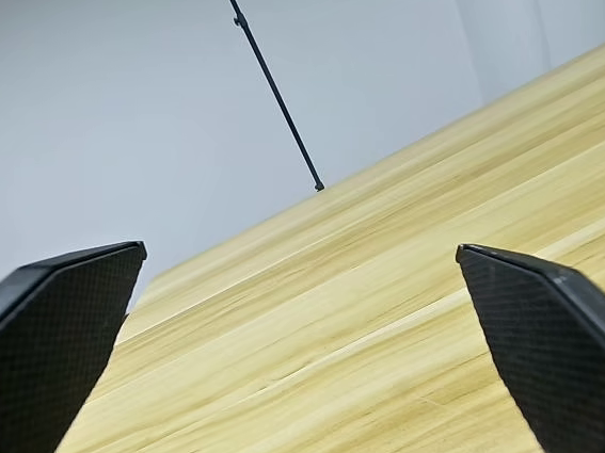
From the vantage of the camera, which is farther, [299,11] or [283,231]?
[299,11]

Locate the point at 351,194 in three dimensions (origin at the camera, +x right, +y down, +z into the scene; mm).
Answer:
(120, -78, 783)

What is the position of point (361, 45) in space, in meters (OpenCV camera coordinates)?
(0.195, -0.599, 1.081)

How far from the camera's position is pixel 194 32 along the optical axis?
39.74 inches

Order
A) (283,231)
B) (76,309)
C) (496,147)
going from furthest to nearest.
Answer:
(283,231), (496,147), (76,309)

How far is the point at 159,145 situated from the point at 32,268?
113.9 centimetres

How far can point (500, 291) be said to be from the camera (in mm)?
75

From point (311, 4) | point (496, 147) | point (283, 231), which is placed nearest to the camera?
point (496, 147)

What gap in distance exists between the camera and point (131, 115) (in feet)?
3.458

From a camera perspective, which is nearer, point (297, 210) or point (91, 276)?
point (91, 276)

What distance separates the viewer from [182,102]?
1.059m

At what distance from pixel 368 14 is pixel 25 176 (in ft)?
4.029

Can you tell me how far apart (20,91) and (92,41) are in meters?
0.270

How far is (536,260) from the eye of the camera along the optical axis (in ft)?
0.227

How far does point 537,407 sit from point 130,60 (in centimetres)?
123.3

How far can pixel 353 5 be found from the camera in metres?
1.046

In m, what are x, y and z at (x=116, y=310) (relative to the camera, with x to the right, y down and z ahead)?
(-0.047, 0.022, 0.083)

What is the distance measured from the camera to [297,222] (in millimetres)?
791

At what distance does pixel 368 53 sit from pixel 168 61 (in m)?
0.642

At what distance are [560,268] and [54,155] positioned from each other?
1330 millimetres

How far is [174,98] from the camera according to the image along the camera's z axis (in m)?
1.052

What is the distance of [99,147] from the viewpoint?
42.12 inches

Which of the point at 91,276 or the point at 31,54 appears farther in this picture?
the point at 31,54
